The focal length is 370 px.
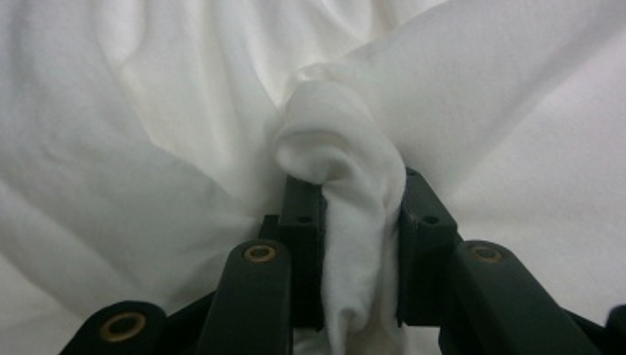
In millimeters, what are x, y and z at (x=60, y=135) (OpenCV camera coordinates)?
(-73, -12, 108)

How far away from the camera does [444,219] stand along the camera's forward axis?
78mm

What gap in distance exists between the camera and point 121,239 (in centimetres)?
9.9

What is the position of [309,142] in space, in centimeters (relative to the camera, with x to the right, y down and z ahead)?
(-0.1, -0.9, 9.3)

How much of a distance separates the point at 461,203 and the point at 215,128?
0.083 meters

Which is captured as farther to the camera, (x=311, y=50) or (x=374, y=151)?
(x=311, y=50)

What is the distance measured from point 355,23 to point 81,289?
0.125m

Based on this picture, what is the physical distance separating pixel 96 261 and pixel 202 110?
54mm

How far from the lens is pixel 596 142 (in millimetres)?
125

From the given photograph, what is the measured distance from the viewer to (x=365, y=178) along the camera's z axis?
0.291 feet

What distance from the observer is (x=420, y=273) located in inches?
3.11

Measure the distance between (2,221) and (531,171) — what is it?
0.523ft

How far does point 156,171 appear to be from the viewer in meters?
0.102

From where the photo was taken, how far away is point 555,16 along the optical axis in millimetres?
119

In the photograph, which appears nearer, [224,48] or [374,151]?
[374,151]

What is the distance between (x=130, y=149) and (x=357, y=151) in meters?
0.064

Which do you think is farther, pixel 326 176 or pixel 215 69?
pixel 215 69

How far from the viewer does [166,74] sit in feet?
0.410

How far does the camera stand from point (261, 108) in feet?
0.389

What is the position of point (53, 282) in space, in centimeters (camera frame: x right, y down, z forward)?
(-7.0, 2.8, 9.9)

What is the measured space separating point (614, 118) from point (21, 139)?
0.196 meters
